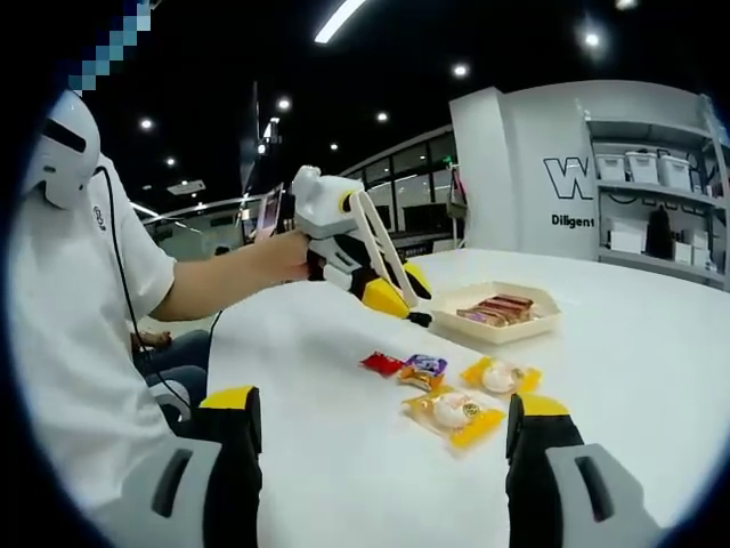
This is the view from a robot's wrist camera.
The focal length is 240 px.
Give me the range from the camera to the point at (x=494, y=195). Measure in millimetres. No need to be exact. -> approx. 2257 millimetres
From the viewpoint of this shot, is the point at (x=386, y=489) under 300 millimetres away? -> yes
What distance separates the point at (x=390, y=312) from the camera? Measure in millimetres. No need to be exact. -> approx. 229 millimetres
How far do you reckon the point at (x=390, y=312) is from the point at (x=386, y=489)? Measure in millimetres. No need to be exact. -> approx. 157 millimetres
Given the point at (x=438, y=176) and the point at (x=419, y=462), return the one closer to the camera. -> the point at (x=419, y=462)
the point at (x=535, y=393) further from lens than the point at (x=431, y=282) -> no
